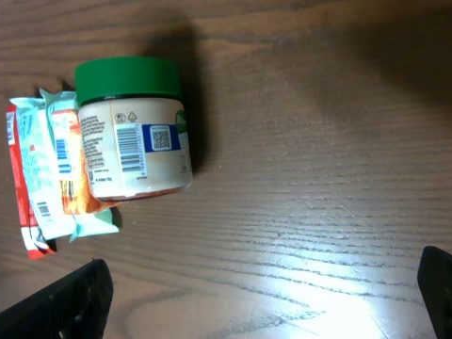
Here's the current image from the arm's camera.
If you want to line up with the jar, is it a left or a right move?
Left.
Tool tip moves 6 cm along its heading. Still short of the jar afterwards? Write 1 for yes and 0 for no.
1
